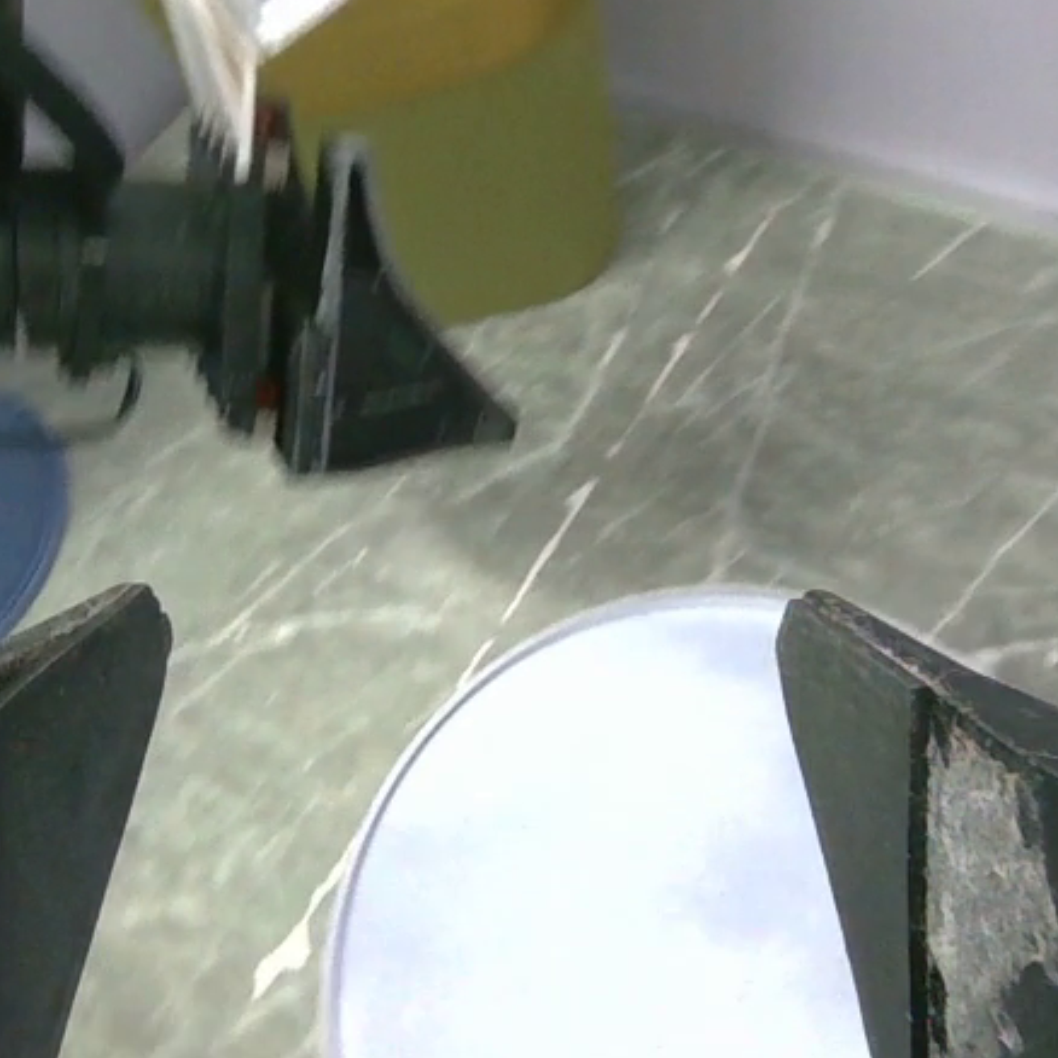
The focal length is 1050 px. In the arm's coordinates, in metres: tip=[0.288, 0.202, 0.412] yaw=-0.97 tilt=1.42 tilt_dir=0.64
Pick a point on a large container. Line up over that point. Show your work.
Large container: pixel (452, 66)
Spot straight below the gripper: (603, 826)
Offset right in the image ≈ -0.068 m
Offset up in the image ≈ 0.381 m
Image right, in the arm's axes = (cos(yaw), sin(yaw)) = (cos(-0.97), sin(-0.97)) = (0.565, -0.825)
Image up, in the arm's axes = (-sin(yaw), cos(yaw)) = (0.825, 0.565)
Move = offset right · image right + offset up · image up = -0.068 · (0.565, -0.825) + 0.381 · (0.825, 0.565) = (0.276, 0.271) m
Target = tip + move = (0.288, 0.202) + (0.276, 0.271) = (0.564, 0.473) m
Distance to move = √(0.276² + 0.271²) = 0.387 m
Lined up before the move (within 0.02 m)? 0.387 ≥ 0.02, so no
